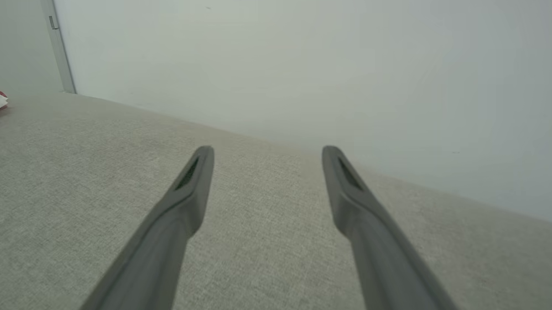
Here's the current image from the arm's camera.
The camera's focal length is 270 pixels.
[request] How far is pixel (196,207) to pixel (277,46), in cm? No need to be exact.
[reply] 47
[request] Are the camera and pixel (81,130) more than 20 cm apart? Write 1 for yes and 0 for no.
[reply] 1
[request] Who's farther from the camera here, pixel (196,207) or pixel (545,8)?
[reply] pixel (545,8)
